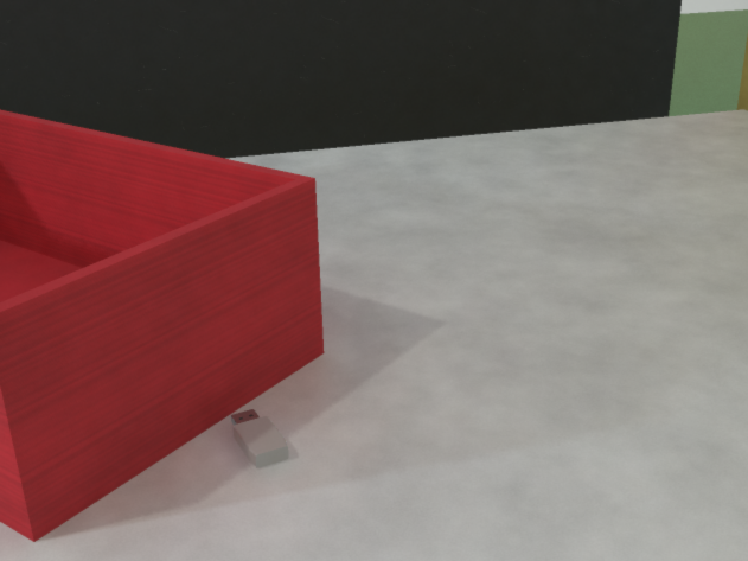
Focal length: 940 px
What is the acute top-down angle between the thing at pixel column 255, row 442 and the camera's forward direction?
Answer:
Around 27°
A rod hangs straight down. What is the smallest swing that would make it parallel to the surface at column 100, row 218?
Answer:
Around 0°
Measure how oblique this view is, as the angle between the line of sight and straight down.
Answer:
Around 65°
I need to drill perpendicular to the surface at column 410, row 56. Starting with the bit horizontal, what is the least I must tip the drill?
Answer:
Around 0°
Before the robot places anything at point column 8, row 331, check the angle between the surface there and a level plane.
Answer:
Around 90°
